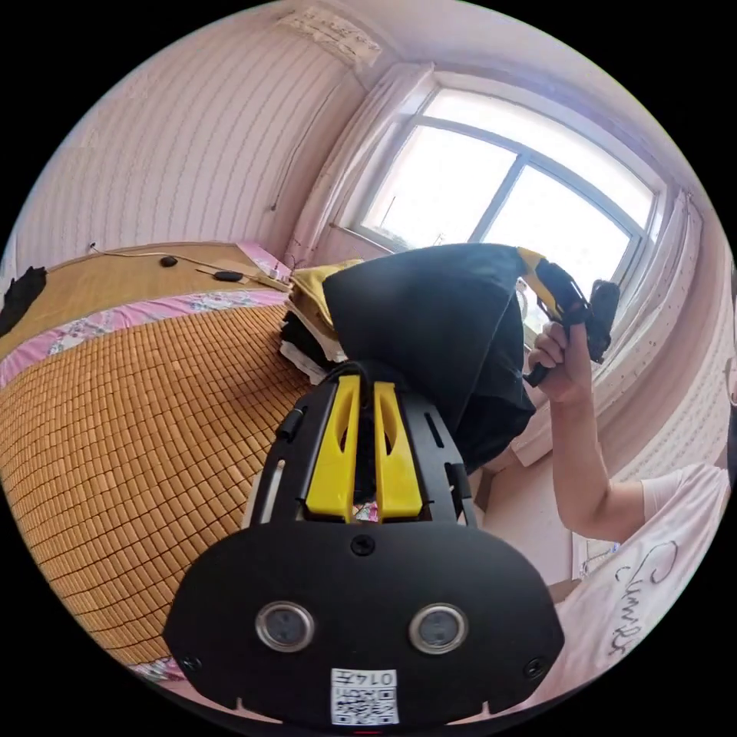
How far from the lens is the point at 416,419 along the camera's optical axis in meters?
0.093

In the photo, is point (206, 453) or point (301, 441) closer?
point (301, 441)

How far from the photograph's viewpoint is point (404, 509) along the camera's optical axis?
61 mm

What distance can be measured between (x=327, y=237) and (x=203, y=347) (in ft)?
5.886

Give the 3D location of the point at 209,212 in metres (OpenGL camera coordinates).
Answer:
(-1.258, 1.256, -1.071)

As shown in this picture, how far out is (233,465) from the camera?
0.387 metres

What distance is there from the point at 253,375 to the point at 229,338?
21.8 cm

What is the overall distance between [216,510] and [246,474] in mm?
105

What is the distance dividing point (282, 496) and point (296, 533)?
0.017 m

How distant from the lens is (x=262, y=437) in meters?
0.478

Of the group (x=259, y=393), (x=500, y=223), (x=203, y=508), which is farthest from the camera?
(x=500, y=223)

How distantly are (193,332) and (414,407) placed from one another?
2.835ft

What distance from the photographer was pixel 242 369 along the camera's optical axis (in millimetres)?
613

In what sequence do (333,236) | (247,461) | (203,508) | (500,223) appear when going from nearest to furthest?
(203,508)
(247,461)
(500,223)
(333,236)

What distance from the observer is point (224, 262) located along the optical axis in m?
1.185

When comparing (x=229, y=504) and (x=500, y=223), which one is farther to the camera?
(x=500, y=223)

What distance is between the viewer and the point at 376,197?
1630mm

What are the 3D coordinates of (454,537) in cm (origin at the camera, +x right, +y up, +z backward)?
(2.2, -4.4, -4.7)

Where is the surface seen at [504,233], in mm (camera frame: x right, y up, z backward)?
(979, 1062, -1229)

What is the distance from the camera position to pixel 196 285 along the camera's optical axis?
32.93 inches

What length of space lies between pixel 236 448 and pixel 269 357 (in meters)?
0.380

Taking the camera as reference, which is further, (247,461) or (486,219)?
(486,219)

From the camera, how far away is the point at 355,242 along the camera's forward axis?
1754 millimetres
